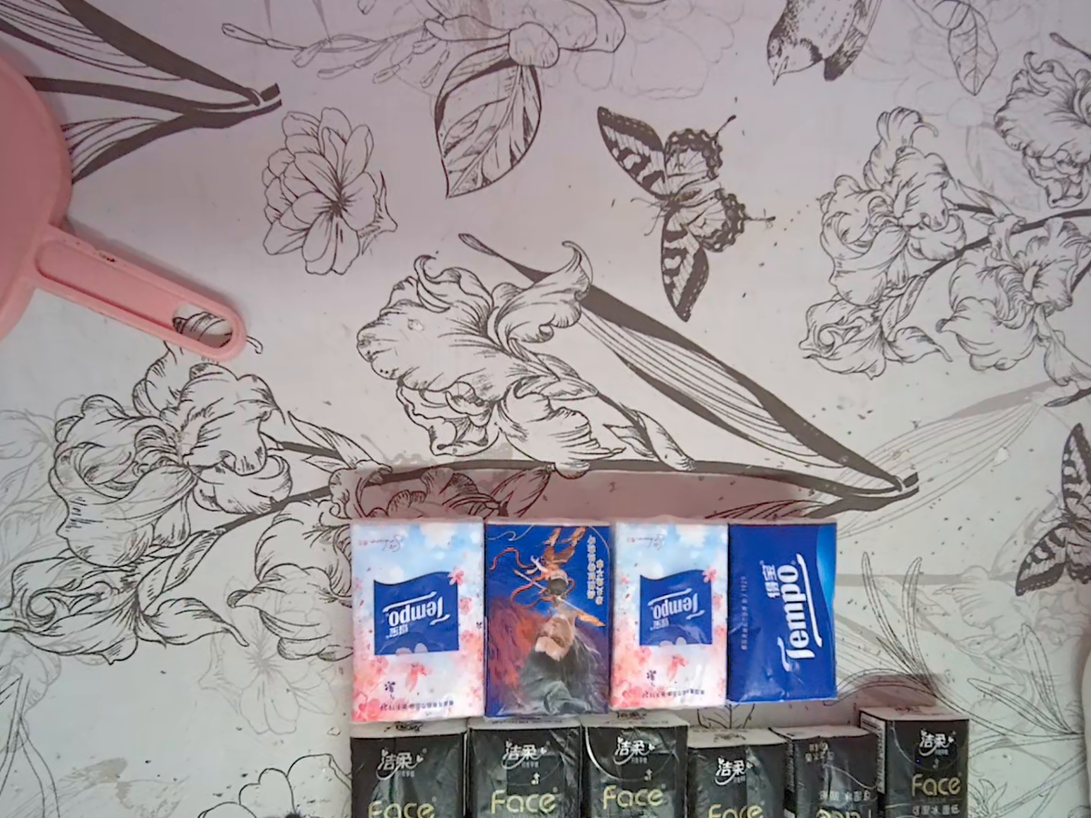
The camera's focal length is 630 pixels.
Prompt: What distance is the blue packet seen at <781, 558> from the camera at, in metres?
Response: ~0.268 metres.

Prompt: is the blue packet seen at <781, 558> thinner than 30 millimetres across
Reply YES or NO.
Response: NO.

